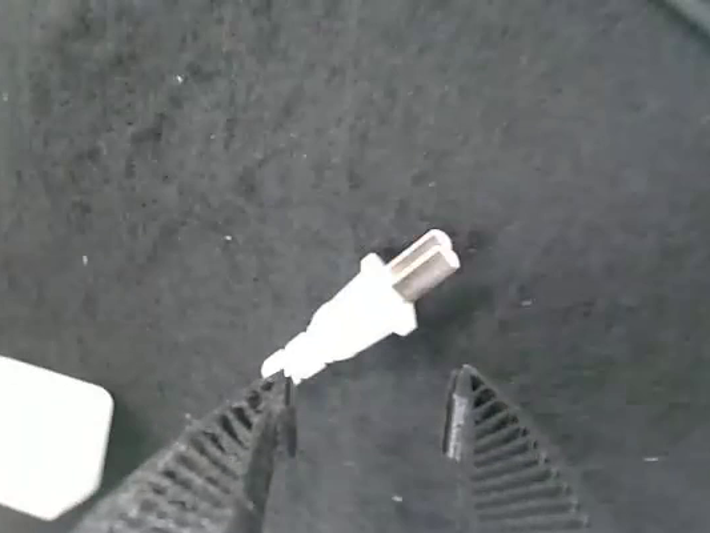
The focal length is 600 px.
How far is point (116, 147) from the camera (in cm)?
15.3
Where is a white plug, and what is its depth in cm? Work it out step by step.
Position in the image: (370, 309)
Edges: (308, 377), (445, 234)
Size in the image = √((445 - 308)² + (377 - 234)²) = 198 px
Actual size ≈ 4.8 cm
Distance = focal length · actual size / size in the image = 600 · 4.8 / 198 = 14.5 cm
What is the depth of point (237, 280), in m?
0.151
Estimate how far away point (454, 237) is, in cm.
14.1
